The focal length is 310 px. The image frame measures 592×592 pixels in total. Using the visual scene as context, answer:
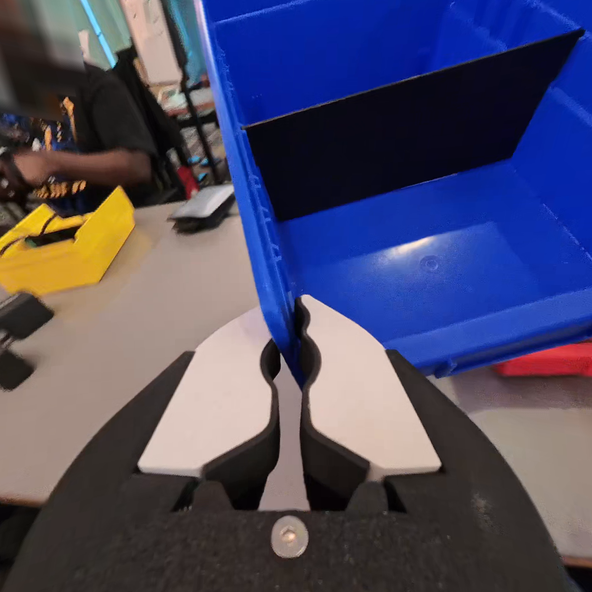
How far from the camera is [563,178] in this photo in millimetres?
207

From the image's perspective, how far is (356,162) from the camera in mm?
217

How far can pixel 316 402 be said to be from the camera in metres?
0.075

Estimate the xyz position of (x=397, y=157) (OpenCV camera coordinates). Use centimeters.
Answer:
(7.0, -9.3, 22.2)

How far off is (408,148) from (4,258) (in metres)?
0.734

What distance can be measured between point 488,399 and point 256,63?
0.363 metres

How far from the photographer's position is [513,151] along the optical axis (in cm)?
23.8

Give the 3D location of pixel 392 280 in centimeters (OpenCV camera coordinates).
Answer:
(6.5, -0.8, 20.9)

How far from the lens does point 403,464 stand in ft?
0.199

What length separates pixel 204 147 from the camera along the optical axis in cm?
115.2

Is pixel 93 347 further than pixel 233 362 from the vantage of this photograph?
Yes

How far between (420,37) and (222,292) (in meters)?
0.382

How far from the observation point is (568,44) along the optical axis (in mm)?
186

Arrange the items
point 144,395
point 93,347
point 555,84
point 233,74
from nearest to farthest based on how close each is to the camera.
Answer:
1. point 144,395
2. point 555,84
3. point 233,74
4. point 93,347

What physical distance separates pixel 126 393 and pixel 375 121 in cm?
39.1

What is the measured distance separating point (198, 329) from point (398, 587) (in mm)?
434

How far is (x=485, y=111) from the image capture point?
20.9 centimetres

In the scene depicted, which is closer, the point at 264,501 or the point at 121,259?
the point at 264,501

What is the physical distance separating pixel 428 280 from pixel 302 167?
112 millimetres

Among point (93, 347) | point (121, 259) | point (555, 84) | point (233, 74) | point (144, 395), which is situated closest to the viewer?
point (144, 395)

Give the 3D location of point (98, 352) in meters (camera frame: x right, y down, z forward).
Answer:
(-0.292, 0.087, 0.447)

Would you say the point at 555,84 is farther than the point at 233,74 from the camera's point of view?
No

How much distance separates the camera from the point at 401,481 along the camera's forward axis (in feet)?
0.189
